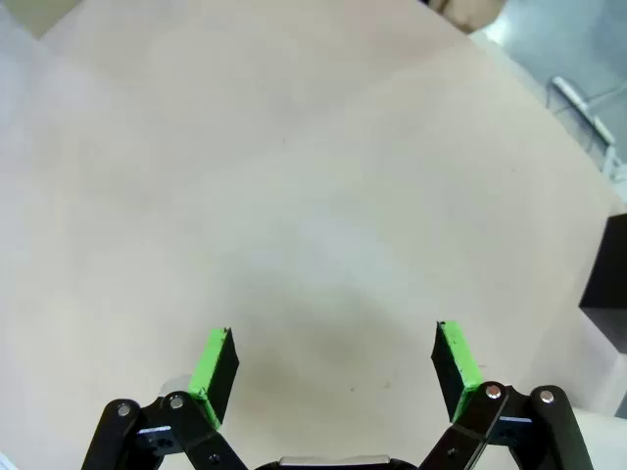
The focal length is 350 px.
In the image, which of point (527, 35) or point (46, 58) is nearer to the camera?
point (46, 58)

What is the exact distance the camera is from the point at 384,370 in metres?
0.253

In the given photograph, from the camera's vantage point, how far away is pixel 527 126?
0.949ft

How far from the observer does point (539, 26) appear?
4.640ft

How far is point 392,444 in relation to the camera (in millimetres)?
248

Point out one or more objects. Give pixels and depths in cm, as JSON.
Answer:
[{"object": "black box", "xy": [607, 284], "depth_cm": 25.1}]

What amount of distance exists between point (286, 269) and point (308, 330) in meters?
0.046

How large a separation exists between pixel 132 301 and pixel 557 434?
259mm

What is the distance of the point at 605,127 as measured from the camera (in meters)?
1.398

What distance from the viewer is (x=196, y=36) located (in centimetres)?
26.1

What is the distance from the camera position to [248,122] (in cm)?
25.8

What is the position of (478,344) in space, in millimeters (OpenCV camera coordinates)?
(135, 83, 263)

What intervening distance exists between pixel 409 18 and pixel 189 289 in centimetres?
31.0

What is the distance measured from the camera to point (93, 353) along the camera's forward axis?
8.98 inches

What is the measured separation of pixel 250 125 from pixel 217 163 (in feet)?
0.126

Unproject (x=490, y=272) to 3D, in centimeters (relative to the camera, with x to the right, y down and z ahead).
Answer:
(14.6, 2.4, 27.0)

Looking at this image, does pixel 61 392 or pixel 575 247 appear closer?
pixel 61 392
